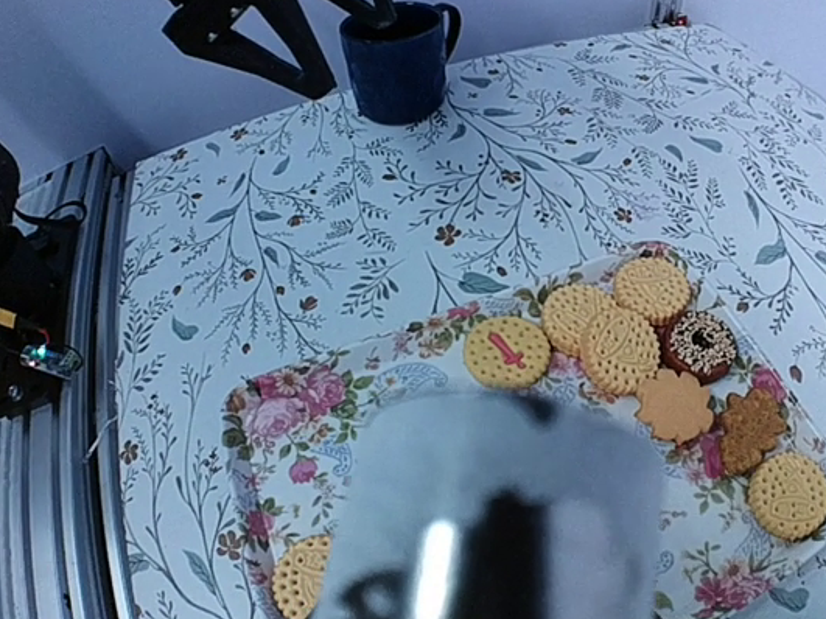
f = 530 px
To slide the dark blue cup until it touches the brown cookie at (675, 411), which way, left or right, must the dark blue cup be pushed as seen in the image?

right

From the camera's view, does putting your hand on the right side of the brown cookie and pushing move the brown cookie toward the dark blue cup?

yes

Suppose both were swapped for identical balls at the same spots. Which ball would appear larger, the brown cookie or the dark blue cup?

the brown cookie

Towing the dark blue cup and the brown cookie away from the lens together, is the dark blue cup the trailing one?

no

